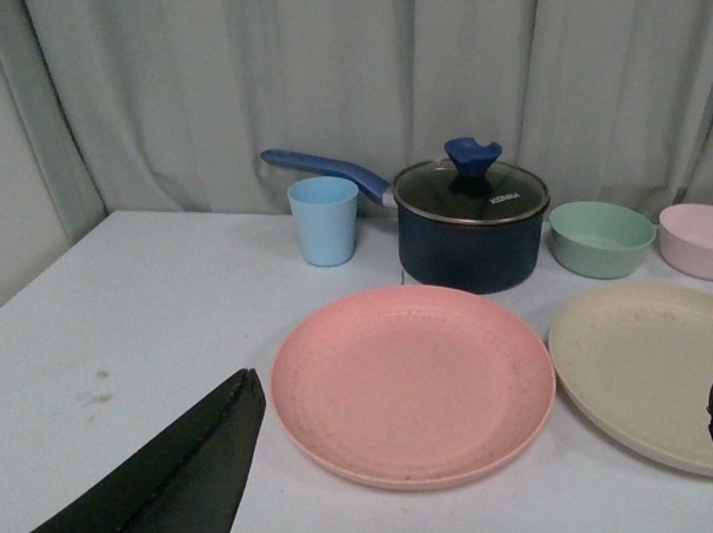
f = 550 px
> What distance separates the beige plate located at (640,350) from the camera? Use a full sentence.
The beige plate located at (640,350) is at a depth of 50.2 cm.
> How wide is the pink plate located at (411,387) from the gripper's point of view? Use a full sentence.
Width-wise, the pink plate located at (411,387) comes in at 22.1 cm.
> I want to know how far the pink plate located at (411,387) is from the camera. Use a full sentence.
The pink plate located at (411,387) is at a depth of 46.4 cm.
